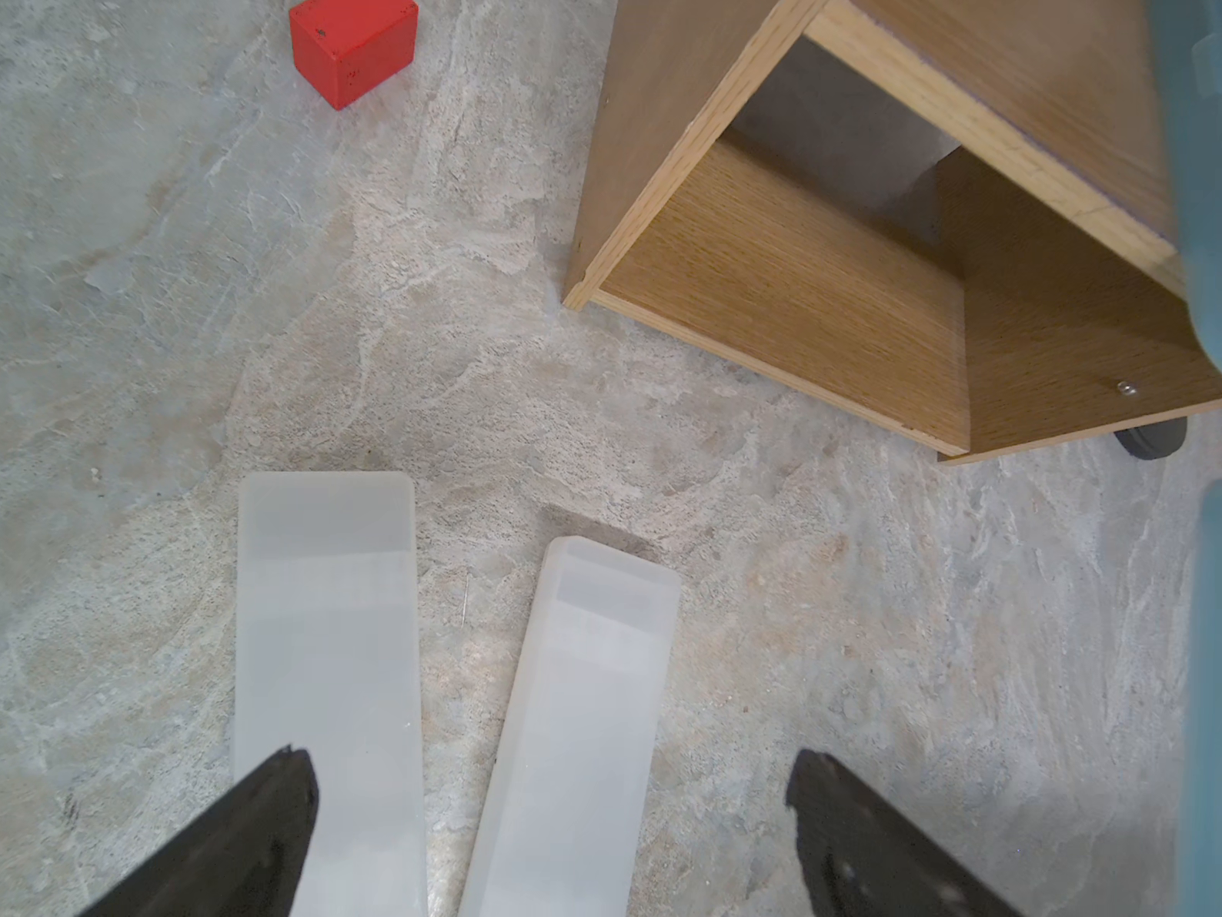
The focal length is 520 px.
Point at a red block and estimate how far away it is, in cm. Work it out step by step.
Position in the image: (352, 29)
Edge pixels: (293, 51), (413, 51)
Size in the image = 413 - 293 = 120 px
True size: about 5.9 cm
Distance = focal length * true size / size in the image = 520 * 5.9 / 120 = 25.6 cm
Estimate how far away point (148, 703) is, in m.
0.196
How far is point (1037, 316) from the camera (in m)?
0.333
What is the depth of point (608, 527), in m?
0.276
